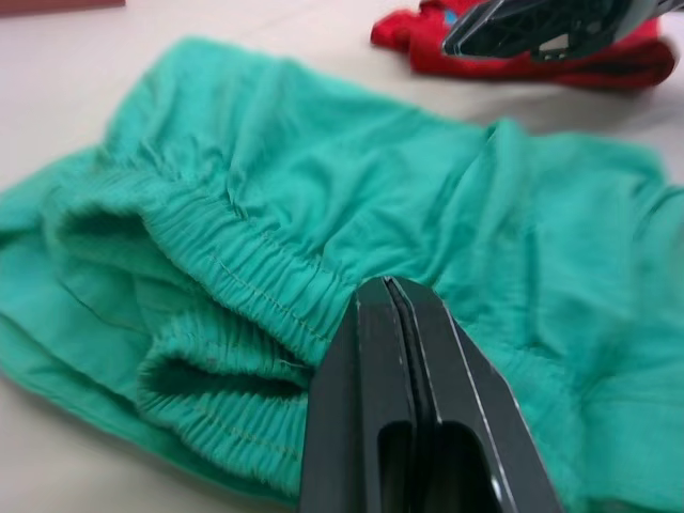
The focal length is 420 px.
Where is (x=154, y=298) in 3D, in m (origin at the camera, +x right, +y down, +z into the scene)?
(-0.046, 0.011, 0.102)

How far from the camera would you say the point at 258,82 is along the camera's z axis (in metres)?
0.161

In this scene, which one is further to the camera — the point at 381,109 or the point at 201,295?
the point at 381,109

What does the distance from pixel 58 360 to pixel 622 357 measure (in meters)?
0.142

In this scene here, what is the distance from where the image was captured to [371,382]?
0.059m

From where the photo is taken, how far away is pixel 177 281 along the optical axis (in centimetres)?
10.0

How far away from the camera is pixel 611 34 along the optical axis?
0.720 ft

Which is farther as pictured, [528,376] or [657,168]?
[657,168]

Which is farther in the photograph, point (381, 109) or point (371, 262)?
point (381, 109)

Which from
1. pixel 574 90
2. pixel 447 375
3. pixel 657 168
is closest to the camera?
pixel 447 375

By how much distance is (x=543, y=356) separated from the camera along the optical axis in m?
0.101

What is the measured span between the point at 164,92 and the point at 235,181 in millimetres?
53

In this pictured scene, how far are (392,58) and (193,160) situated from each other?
28.7cm

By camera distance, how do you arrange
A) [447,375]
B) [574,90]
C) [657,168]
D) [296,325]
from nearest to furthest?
1. [447,375]
2. [296,325]
3. [657,168]
4. [574,90]

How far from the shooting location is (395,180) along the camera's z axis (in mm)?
140

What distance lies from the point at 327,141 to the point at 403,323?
104 mm

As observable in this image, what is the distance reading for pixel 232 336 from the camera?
0.299ft

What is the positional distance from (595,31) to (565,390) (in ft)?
0.690

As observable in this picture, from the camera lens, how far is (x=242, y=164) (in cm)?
12.5

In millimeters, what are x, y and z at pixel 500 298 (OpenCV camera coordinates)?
(41, 11, 108)

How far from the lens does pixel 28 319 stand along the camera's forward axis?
4.35 inches

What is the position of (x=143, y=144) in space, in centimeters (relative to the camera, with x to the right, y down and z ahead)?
(-5.8, -3.2, 12.2)

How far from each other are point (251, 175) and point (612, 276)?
106 mm
